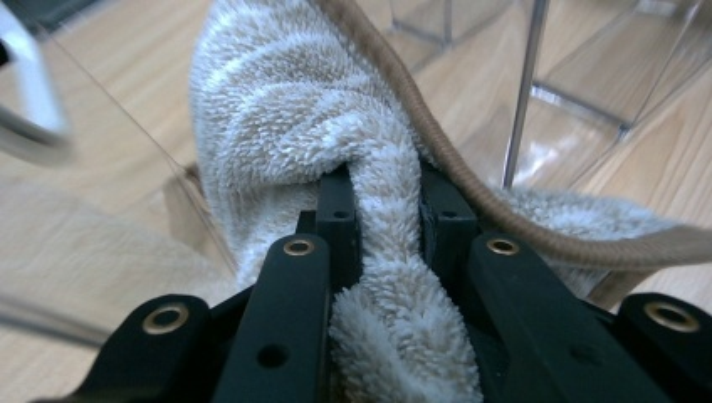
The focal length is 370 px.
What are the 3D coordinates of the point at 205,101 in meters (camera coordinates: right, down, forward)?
(-0.043, -0.029, 0.104)

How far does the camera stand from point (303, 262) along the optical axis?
0.235ft

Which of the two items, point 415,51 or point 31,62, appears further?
point 31,62

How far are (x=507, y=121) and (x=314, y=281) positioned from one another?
14.0cm

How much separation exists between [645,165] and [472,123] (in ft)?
0.23

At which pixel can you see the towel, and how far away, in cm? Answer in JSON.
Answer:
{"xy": [336, 109], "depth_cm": 10.3}

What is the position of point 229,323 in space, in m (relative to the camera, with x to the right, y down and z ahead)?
(-0.024, 0.023, 0.070)

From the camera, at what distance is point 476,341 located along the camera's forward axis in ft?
0.23

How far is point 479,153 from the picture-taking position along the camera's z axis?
0.16m

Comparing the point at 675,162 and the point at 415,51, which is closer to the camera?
the point at 675,162

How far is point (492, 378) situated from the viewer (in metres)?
0.06

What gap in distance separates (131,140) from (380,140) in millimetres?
199

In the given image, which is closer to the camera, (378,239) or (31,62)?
(378,239)

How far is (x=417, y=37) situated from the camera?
220 mm

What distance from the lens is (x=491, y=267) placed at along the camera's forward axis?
0.07 m

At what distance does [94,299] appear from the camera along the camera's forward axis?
16.9cm

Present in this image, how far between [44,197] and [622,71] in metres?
0.32

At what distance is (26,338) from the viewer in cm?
16.6
